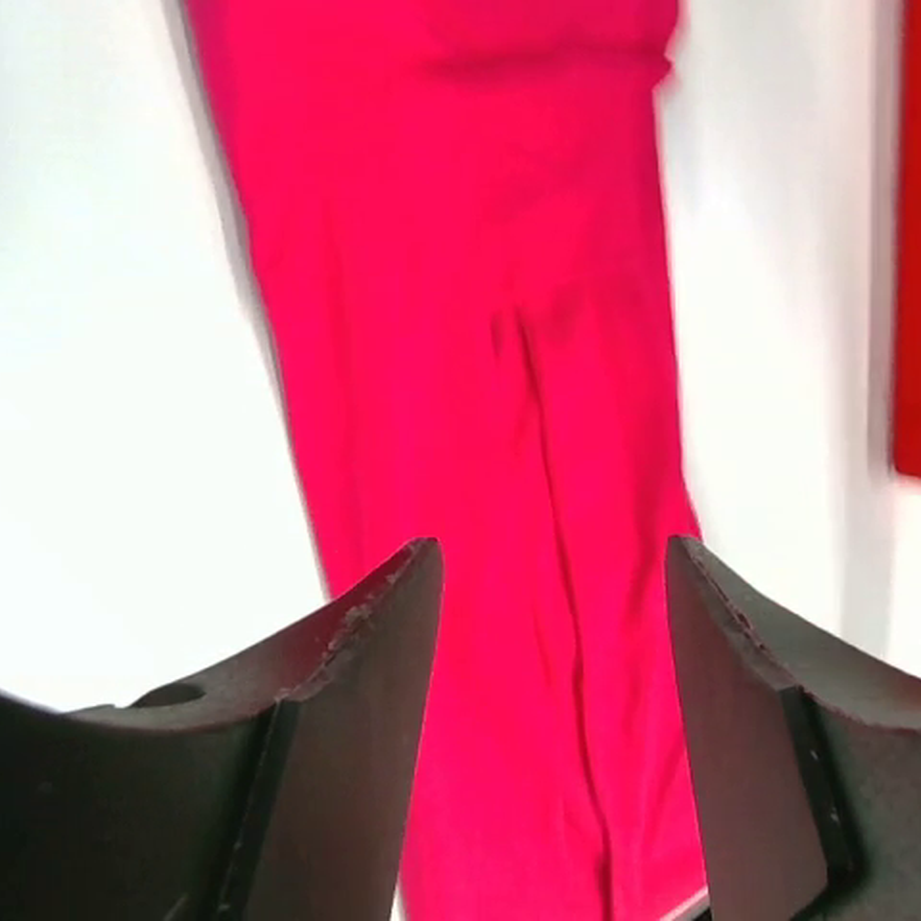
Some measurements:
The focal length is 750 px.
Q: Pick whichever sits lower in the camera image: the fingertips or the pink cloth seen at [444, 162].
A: The fingertips are lower in the camera image.
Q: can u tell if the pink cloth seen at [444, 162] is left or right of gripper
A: Hmm, left.
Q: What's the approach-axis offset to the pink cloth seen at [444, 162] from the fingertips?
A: Something like 21.5 centimetres.
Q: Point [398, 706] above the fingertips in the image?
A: No.
